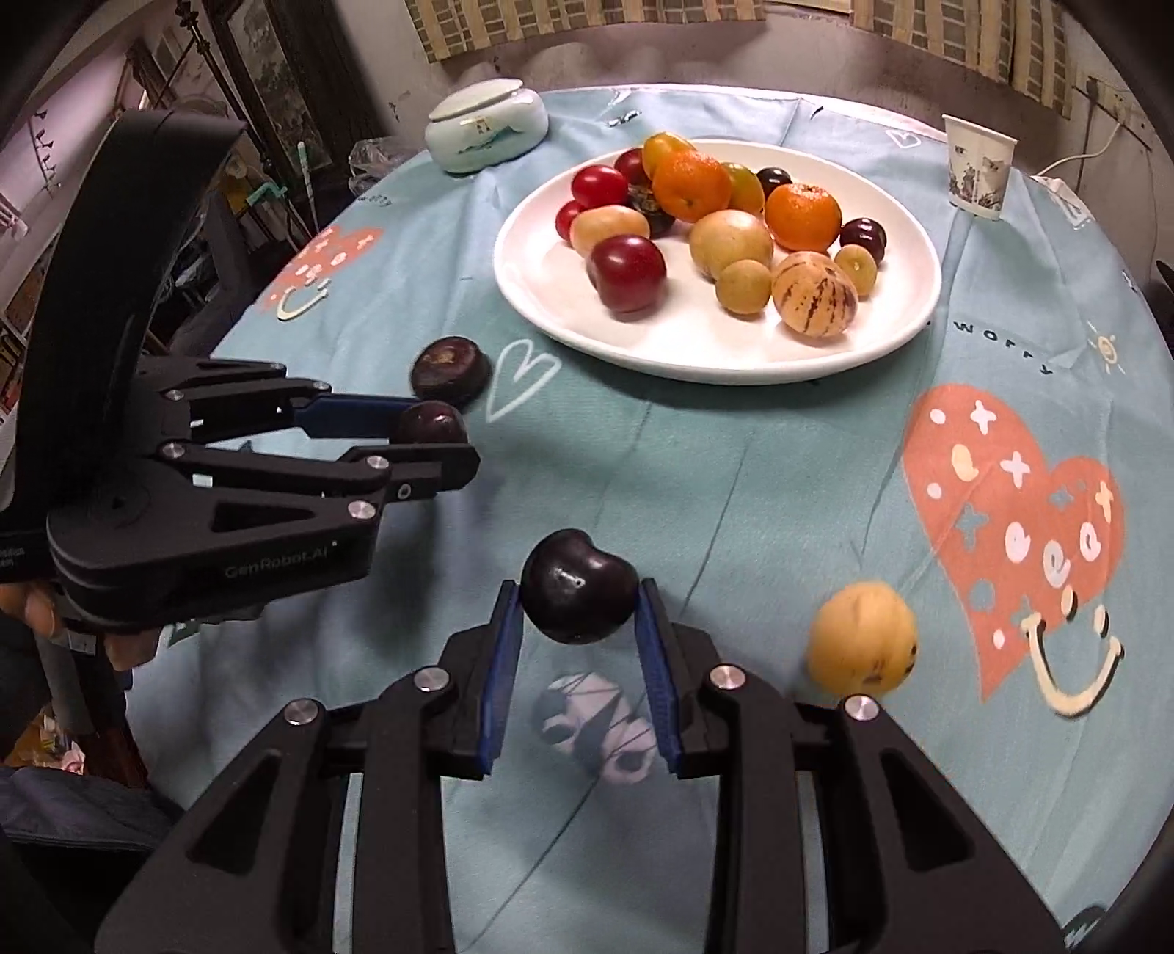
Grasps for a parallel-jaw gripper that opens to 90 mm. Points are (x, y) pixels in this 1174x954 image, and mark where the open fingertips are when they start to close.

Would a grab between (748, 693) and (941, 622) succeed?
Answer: Yes

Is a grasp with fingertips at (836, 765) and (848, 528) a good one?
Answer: Yes

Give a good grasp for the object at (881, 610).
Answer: [[828, 567], [869, 729]]

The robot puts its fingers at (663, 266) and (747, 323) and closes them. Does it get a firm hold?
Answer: No

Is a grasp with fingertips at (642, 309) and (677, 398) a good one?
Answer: No

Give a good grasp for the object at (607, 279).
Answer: [[577, 282], [649, 338]]

